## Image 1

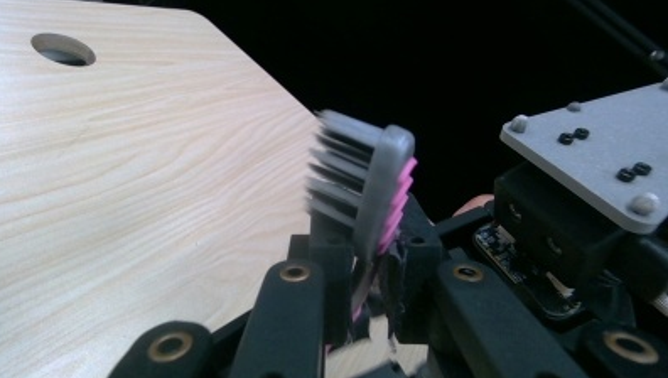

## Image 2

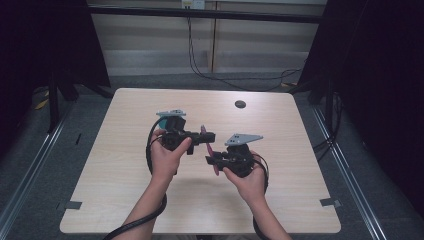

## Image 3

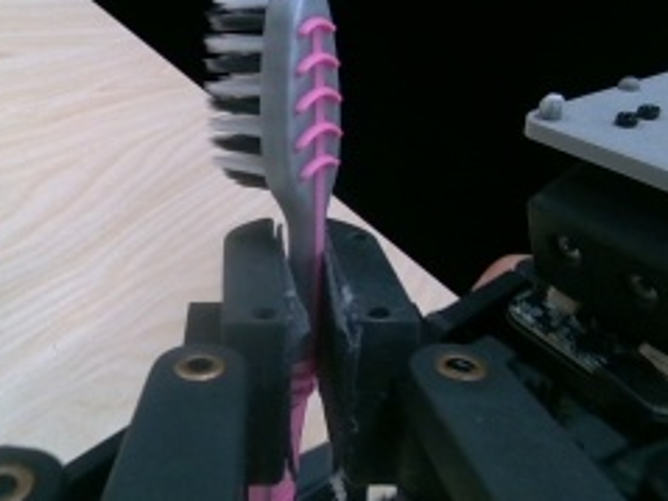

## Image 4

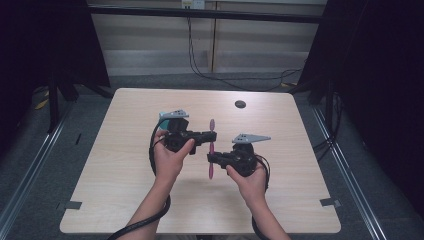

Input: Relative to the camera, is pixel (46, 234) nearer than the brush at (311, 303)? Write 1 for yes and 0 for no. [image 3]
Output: 0
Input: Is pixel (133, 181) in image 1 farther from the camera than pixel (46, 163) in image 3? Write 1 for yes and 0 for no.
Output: 0
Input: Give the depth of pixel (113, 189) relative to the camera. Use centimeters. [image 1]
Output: 27.3cm
